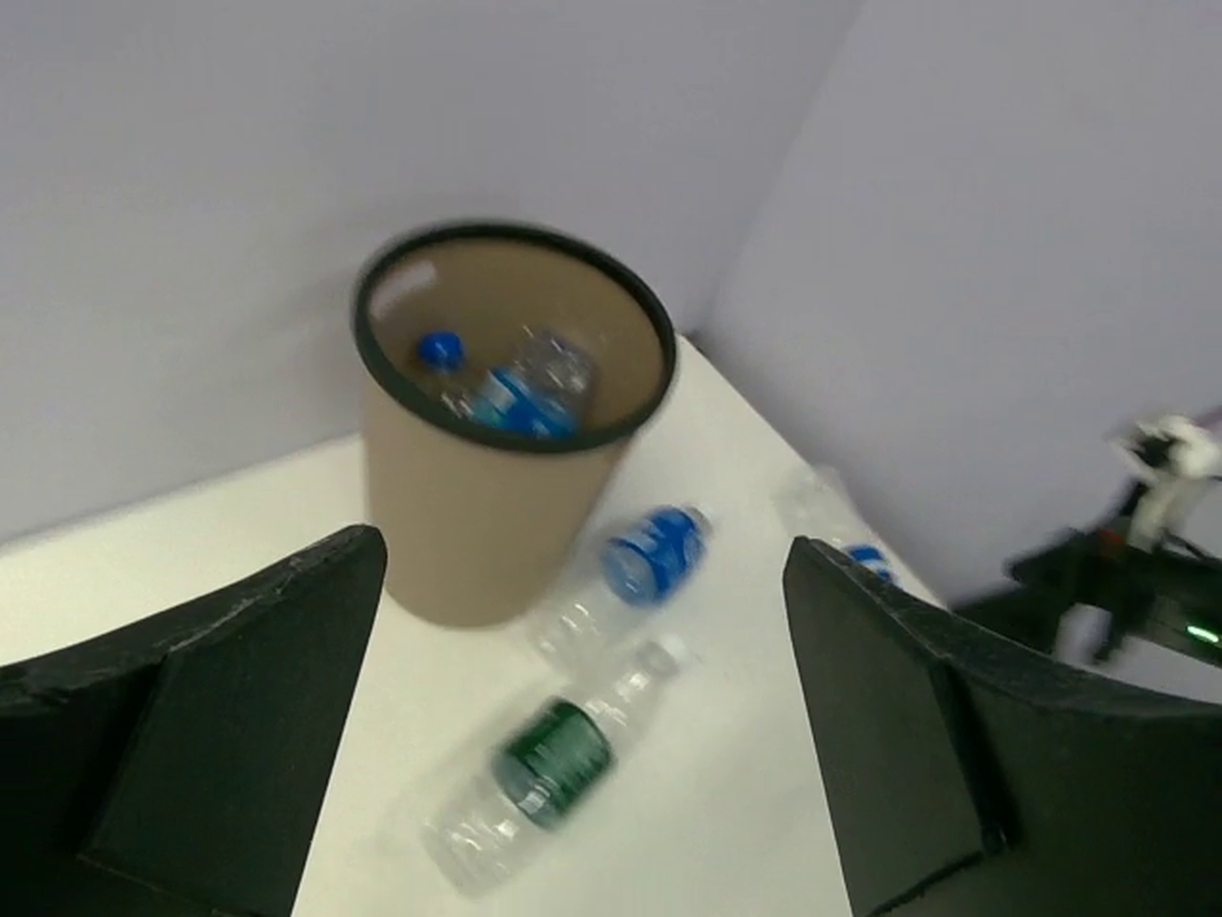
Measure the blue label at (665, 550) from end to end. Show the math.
Real size ≈ 8.8 cm
Opposite edges: (612, 586), (699, 528)
Size in the image = √((699 − 612)² + (586 − 528)²) = 105 px
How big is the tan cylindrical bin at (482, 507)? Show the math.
Real size ≈ 27.2 cm
Opposite edges: (505, 224), (535, 599)
Size in the image = √((535 − 505)² + (599 − 224)²) = 376 px
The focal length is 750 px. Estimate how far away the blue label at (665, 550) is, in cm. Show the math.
Depth = focal length × real size ÷ size in the image = 750 × 8.8 ÷ 105 = 62.9 cm
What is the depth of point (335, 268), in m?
0.524
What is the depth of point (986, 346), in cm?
67.0
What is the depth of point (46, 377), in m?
0.453
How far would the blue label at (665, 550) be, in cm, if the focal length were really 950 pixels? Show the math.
Depth = focal length × real size ÷ size in the image = 950 × 8.8 ÷ 105 = 79.6 cm
